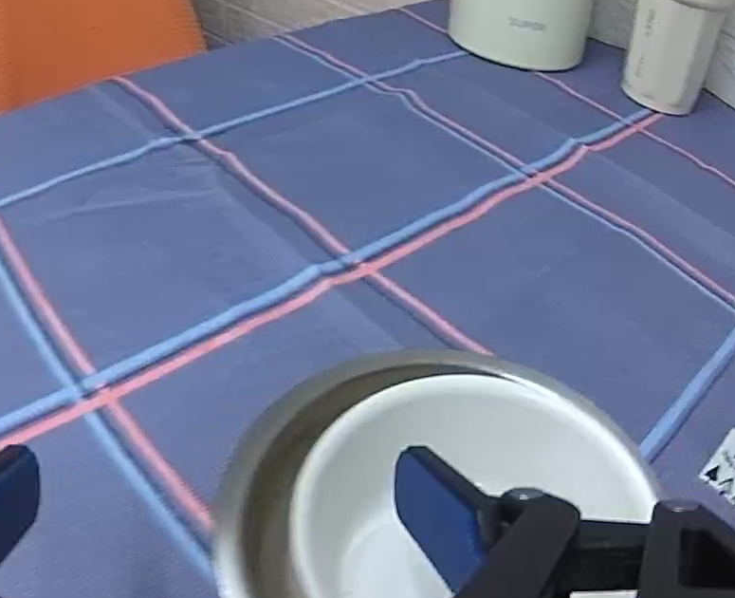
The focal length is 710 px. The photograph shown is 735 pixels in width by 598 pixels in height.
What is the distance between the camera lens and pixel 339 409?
0.786 ft

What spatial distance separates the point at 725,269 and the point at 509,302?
0.518 ft

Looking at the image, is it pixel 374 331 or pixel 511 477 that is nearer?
pixel 511 477

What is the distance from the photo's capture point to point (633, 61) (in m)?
0.553

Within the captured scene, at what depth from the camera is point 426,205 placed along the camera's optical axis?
407mm

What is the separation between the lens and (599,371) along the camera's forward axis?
0.319 meters

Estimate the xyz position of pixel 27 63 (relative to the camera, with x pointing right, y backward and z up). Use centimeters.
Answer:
(-43.0, -80.1, 30.9)

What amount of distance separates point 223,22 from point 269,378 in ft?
3.247

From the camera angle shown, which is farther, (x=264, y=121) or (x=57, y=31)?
(x=57, y=31)

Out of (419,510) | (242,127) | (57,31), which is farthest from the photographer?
(57,31)

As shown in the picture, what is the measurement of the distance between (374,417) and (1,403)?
0.158 m

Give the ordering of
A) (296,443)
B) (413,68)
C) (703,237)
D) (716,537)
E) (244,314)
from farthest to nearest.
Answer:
(413,68) > (703,237) > (244,314) > (296,443) > (716,537)

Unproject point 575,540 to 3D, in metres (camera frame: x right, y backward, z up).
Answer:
(0.030, -0.093, -0.034)

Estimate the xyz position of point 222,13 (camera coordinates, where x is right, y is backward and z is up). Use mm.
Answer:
(-234, -1112, 485)

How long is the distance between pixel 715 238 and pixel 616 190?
7.4 cm

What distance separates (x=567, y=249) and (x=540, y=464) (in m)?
0.183

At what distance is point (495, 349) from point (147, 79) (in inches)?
13.61

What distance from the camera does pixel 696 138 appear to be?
52.8 cm

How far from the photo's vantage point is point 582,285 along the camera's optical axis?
1.197 feet

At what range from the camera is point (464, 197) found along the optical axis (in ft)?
1.369

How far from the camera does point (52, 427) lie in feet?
0.848

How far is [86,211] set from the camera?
0.368 m
